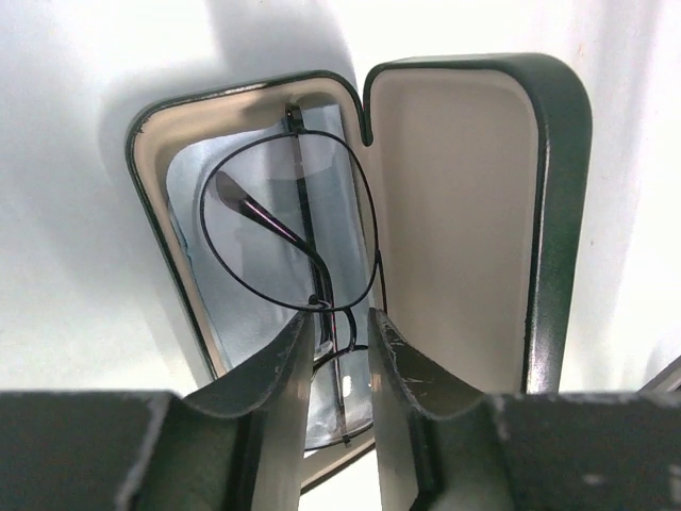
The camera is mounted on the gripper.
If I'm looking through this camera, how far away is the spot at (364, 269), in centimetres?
15.5 cm or so.

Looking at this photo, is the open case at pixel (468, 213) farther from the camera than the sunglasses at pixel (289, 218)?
No.

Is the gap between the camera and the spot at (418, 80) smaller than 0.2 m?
Yes.

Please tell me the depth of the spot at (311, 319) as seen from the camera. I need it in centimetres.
13.6 cm or so.

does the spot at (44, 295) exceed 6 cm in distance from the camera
Yes.

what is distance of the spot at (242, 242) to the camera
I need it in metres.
Somewhere near 0.134 m.

